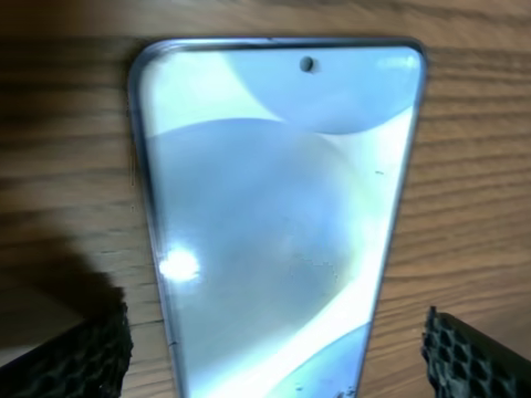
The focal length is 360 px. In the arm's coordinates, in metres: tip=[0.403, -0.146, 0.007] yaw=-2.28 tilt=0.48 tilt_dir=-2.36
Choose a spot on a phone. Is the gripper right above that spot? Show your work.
Phone: at (273, 117)
Going straight down, the gripper lands at: (255, 296)
Gap right in the picture ≈ 0.005 m
Gap up in the picture ≈ 0.053 m
Picture right, in the arm's axes = (cos(yaw), sin(yaw)) = (cos(-2.28), sin(-2.28)) = (-0.651, -0.759)
Picture up, in the arm's axes = (-sin(yaw), cos(yaw)) = (0.759, -0.651)
Move = gap right * picture right + gap up * picture up = 0.005 * (-0.651, -0.759) + 0.053 * (0.759, -0.651) = (0.037, -0.038) m
Goal = tip + move = (0.403, -0.146) + (0.037, -0.038) = (0.440, -0.184) m
Length of the move = sqrt(0.037^2 + (-0.038)^2) = 0.053 m
Lined up (within 0.02 m)? 0.053 >= 0.02, so no
